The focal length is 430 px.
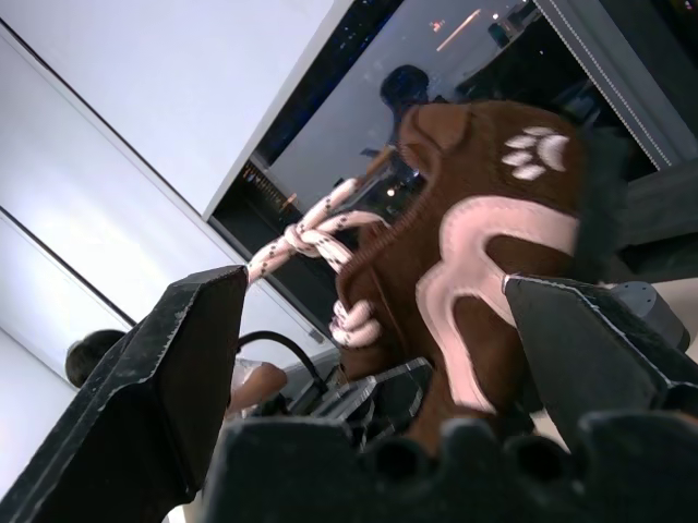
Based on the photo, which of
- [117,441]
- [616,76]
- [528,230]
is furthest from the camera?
[616,76]

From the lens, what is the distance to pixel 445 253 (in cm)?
12.7

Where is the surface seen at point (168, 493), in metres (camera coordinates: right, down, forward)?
(-0.027, 0.036, 0.066)

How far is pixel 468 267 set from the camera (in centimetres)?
12.5

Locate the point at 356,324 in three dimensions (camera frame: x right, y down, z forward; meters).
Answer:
(0.004, 0.020, 0.140)

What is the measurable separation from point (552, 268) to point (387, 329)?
0.172 feet

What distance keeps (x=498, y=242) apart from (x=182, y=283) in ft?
0.279

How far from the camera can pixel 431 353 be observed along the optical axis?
5.43 inches

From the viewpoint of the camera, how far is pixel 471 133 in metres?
0.128

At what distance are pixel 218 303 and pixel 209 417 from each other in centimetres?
2.1

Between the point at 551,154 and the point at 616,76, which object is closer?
the point at 551,154

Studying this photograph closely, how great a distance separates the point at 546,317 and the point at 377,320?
2.46 inches

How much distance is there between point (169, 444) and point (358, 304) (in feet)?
0.272

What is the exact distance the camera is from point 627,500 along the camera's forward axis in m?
0.043

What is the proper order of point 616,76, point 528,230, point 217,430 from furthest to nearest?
point 616,76
point 528,230
point 217,430

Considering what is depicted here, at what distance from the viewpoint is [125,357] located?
6.2cm

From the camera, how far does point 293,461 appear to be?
4.6 cm

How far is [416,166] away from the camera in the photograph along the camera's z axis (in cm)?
14.2

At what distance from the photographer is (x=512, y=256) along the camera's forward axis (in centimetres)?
12.1

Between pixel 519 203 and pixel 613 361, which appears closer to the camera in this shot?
pixel 613 361

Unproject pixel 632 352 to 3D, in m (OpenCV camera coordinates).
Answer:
(0.043, 0.013, 0.063)

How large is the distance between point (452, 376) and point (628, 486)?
3.62 inches

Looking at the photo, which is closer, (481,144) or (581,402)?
(581,402)
